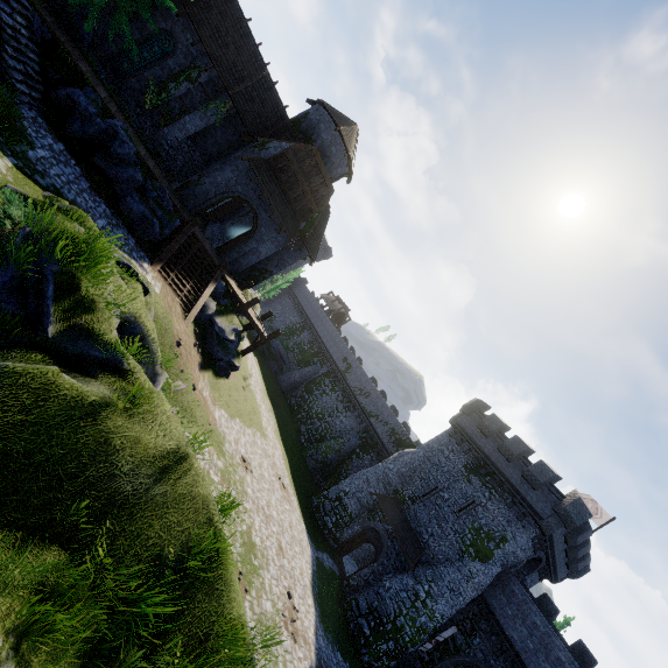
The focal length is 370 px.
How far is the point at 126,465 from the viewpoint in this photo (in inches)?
222

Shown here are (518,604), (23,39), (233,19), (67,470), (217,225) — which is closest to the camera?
(67,470)

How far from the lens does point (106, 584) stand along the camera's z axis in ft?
15.5

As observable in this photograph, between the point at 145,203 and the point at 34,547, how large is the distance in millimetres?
16671

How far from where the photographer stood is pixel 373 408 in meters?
41.0

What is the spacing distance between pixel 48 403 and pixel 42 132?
47.0ft

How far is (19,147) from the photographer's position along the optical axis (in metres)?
11.7

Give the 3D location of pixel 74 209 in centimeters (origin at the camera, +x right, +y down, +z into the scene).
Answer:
(-740, -356, 1056)

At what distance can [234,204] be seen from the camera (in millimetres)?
33616

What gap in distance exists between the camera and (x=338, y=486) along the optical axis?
3174cm

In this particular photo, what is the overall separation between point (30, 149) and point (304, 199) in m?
15.2

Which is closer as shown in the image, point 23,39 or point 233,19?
point 23,39

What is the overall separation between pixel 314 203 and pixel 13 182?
17414mm

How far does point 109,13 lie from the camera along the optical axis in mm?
19444

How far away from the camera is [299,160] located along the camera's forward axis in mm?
23510

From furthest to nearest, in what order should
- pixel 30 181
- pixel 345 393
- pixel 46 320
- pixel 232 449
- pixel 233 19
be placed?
pixel 345 393, pixel 233 19, pixel 232 449, pixel 30 181, pixel 46 320

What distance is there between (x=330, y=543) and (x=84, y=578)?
28.3 meters

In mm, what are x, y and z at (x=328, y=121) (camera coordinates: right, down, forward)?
(-436, -15159, 26385)

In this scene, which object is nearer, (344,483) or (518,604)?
(518,604)

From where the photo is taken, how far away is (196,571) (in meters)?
5.92

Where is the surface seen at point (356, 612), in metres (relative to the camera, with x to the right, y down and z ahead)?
(1.43, 18.25, 24.75)

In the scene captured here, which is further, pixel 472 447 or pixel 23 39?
pixel 472 447

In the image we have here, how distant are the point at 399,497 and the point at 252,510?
604 inches
